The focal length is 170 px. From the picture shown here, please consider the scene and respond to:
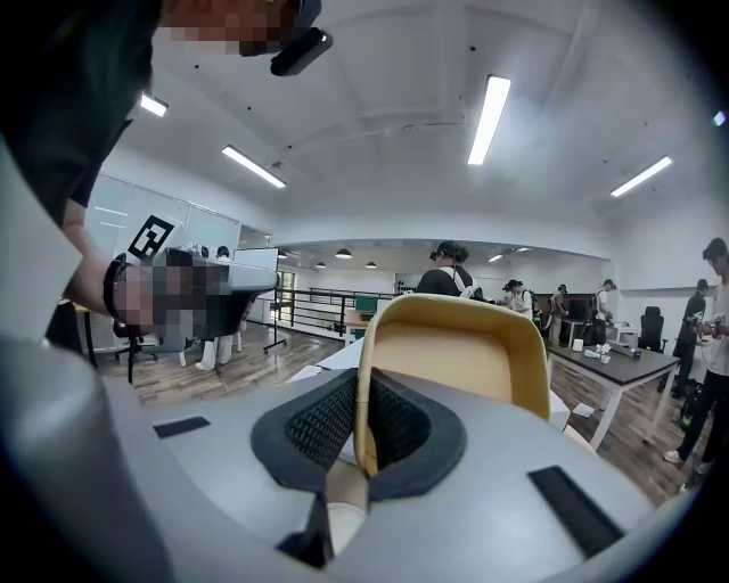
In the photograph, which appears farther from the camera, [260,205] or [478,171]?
[260,205]

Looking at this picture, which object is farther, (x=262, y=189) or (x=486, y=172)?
(x=262, y=189)

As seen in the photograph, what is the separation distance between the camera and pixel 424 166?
292.5 centimetres

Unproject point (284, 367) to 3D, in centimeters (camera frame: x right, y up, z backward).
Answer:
(-118.6, -117.5, -225.3)

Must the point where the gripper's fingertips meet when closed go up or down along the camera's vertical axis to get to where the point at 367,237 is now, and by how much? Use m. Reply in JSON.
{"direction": "up", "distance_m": 1.053}

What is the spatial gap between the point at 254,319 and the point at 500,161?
20.955 feet

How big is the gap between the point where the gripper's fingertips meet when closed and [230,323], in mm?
180

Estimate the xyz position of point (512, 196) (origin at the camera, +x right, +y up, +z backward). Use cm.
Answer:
(286.0, 176.9, -253.9)

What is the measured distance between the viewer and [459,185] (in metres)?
2.851

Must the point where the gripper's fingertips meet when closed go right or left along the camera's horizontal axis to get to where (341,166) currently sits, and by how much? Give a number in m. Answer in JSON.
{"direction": "left", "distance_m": 0.514}

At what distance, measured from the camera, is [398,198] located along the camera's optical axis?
10.571 ft

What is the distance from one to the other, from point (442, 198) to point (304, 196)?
3.225 metres

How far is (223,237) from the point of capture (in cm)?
295.1

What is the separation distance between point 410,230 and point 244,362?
11.869ft

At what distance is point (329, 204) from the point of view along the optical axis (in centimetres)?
370.3

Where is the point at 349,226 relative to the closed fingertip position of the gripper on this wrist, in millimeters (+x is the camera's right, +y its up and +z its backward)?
(-341, 1347, -3435)

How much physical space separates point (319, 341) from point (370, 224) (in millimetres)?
2626

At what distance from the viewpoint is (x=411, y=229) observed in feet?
10.307

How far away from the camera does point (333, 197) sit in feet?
12.051

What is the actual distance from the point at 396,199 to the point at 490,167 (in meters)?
1.920

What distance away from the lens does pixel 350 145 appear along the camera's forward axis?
2.620 metres

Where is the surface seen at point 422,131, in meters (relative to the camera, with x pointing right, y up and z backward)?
(0.900, 2.478, -2.125)

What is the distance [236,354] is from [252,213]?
10.321ft

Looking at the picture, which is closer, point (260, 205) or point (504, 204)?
point (504, 204)

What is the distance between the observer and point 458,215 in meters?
2.881
